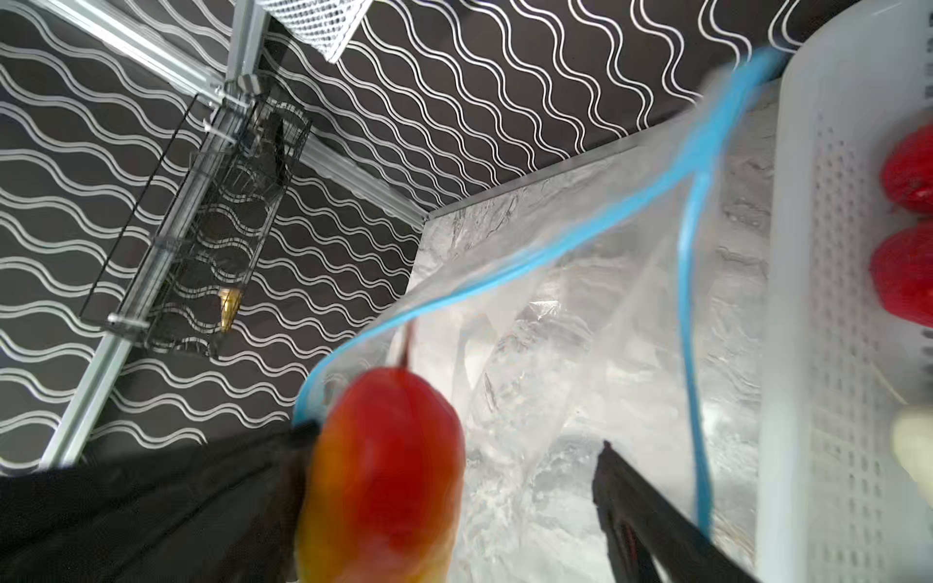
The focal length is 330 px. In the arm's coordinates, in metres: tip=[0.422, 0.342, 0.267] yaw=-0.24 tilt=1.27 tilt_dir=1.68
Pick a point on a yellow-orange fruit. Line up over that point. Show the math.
Yellow-orange fruit: pixel (389, 454)
Where the gripper would land: (446, 468)
Error right in the image ≈ 0.001 m
Error up in the image ≈ 0.001 m
Image right, in the arm's axes = (cos(yaw), sin(yaw)) = (cos(-0.24), sin(-0.24)) = (0.971, -0.238)
Image up, in the arm's axes = (-sin(yaw), cos(yaw)) = (0.238, 0.971)
Move = error right × image right + error up × image up = 0.001 × (0.971, -0.238) + 0.001 × (0.238, 0.971) = (0.001, 0.001) m
Goal = tip + move = (0.422, 0.342) + (0.001, 0.001) = (0.423, 0.343) m
Distance to move = √(0.001² + 0.001²) = 0.001 m
Already lined up (within 0.02 m)? 0.001 < 0.02, so yes
